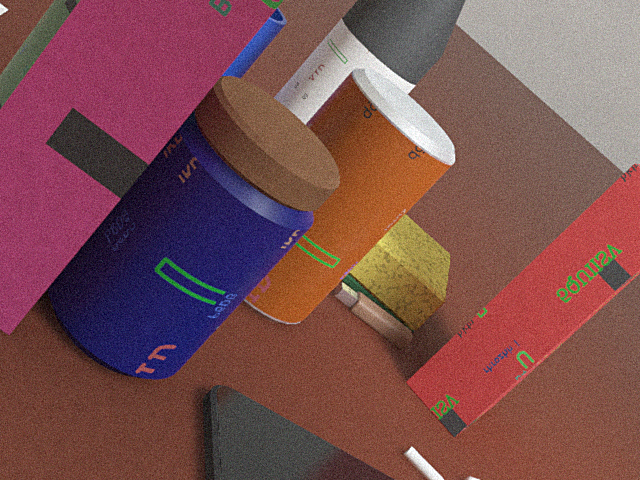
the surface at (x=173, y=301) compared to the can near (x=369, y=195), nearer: The surface at (x=173, y=301)
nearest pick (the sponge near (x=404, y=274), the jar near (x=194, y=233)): The jar
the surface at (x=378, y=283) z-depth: 586 mm
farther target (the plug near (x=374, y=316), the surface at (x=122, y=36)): The plug near (x=374, y=316)
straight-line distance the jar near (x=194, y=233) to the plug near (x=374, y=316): 250 mm
